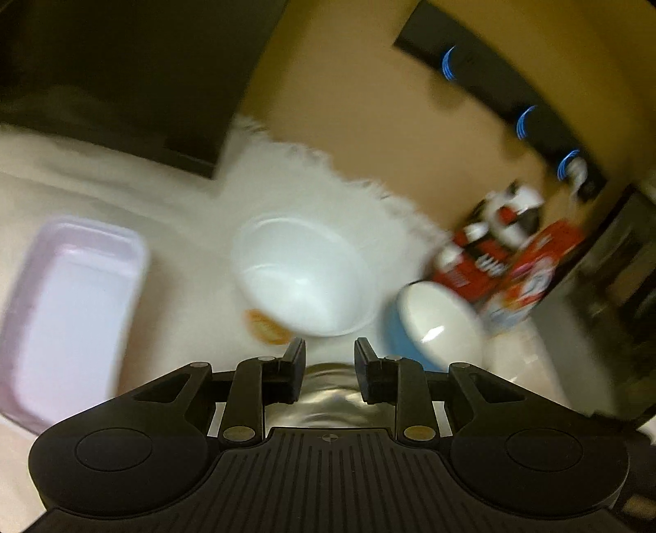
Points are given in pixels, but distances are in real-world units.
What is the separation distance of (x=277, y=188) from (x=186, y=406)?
14.16 inches

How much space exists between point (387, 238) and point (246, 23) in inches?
14.20

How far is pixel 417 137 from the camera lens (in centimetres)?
41.8

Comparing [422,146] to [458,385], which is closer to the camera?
[458,385]

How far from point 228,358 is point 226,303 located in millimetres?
64

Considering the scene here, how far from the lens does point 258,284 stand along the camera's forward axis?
13.91 inches

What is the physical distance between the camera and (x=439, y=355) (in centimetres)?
40.3

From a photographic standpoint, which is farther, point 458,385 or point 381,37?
point 381,37

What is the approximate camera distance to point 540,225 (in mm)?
370

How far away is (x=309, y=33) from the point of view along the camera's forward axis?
31.6 centimetres

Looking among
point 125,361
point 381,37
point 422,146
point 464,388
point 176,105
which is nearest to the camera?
point 464,388

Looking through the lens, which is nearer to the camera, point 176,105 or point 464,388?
point 464,388

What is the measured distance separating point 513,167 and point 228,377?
0.54 metres

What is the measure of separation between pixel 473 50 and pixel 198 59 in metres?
0.35

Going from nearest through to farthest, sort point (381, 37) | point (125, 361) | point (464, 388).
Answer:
1. point (464, 388)
2. point (125, 361)
3. point (381, 37)

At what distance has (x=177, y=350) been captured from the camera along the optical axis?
0.25 meters

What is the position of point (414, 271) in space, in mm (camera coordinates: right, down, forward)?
(145, 2, 508)

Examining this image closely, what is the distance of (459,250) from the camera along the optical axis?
428 millimetres

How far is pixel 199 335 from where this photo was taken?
274 mm

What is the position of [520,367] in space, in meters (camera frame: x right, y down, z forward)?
(0.360, 0.182, 0.474)

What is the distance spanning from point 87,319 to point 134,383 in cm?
6.9

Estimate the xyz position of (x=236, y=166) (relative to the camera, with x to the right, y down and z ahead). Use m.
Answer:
(-0.118, -0.133, 0.365)

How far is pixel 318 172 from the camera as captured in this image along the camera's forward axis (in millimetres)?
427
